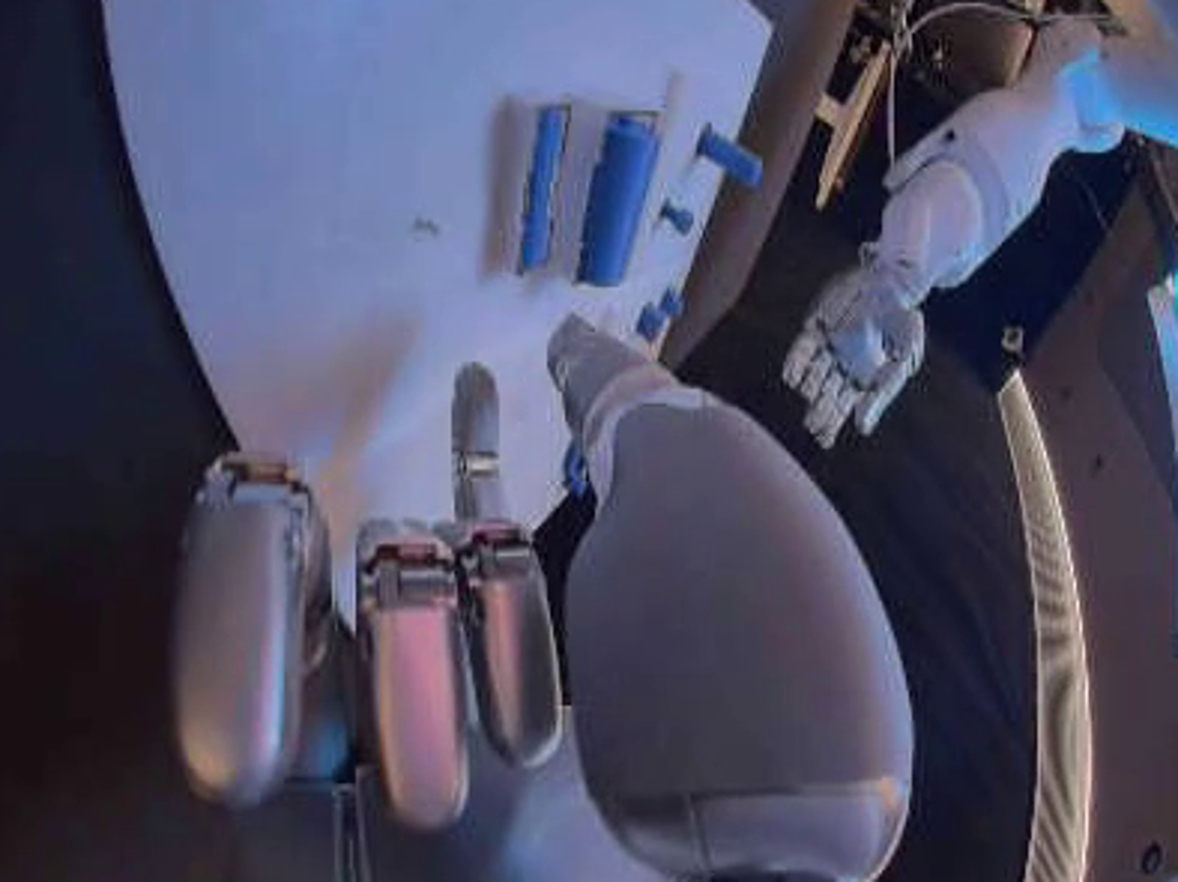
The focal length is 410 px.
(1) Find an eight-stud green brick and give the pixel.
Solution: This image doesn't seem to have an eight-stud green brick in it.
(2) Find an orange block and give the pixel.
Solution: I don't see any orange block in this image.
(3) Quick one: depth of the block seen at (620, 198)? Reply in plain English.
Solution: 15.8 centimeters or so.
